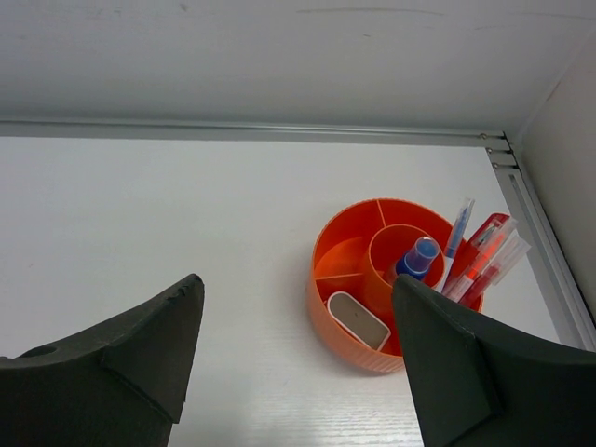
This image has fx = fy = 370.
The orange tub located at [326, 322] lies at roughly 30.5 cm from the camera.
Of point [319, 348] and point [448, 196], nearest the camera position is point [319, 348].
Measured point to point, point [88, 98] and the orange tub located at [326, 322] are 45.9 cm apart.
